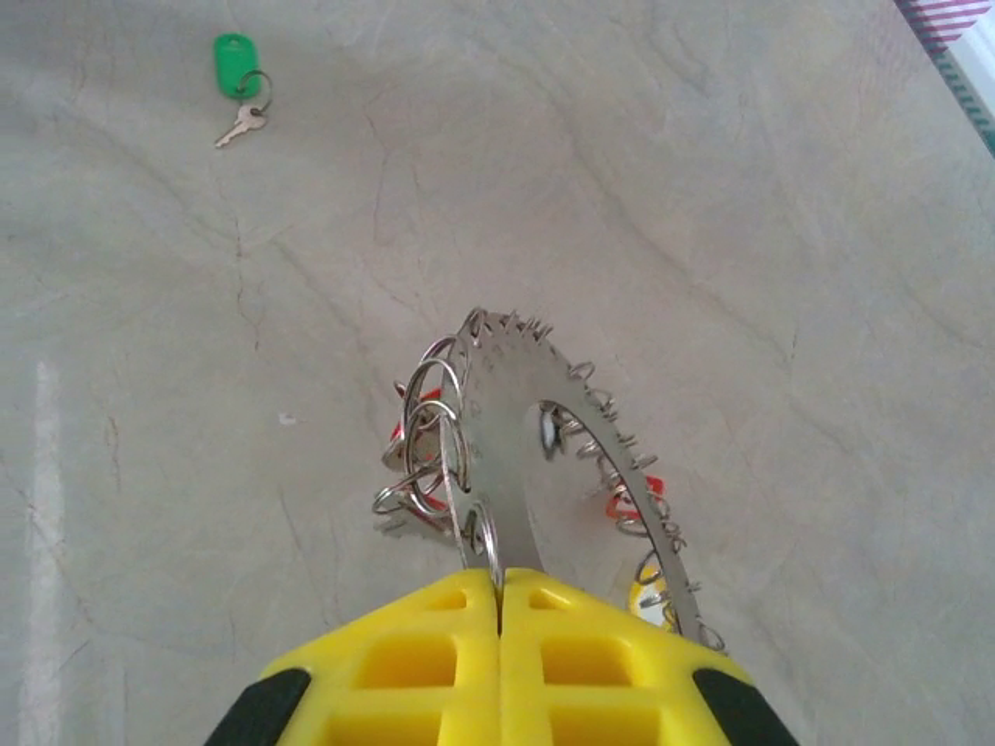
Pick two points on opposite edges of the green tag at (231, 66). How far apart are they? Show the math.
Physical span ≈ 2.2 cm
Edge pixels: (217, 68), (257, 64)
Apparent span = √((257 - 217)² + (68 - 64)²) = 40 px
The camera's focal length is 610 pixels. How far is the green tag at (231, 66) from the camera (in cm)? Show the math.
Depth = focal length × physical span / apparent span = 610 × 2.2 / 40 = 33.5 cm
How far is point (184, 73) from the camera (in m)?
0.333
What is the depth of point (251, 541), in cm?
25.0
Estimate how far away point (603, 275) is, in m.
0.342
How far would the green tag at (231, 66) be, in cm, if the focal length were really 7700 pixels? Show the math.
Depth = focal length × physical span / apparent span = 7700 × 2.2 / 40 = 423.5 cm
